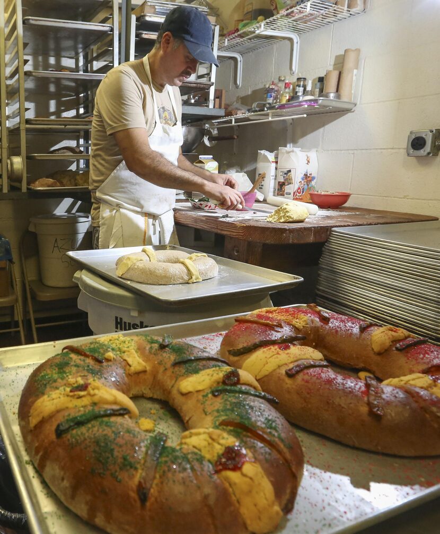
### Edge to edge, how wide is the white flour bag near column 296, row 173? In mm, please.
roughly 181 millimeters

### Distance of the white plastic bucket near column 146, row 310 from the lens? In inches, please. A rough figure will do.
roughly 75 inches

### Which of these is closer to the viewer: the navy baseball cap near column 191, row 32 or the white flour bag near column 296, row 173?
the navy baseball cap

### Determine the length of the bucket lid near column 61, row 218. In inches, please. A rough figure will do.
roughly 12 inches

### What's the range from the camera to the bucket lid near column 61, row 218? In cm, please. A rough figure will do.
roughly 332 centimeters

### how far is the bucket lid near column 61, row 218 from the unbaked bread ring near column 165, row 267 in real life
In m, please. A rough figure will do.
roughly 1.50 meters

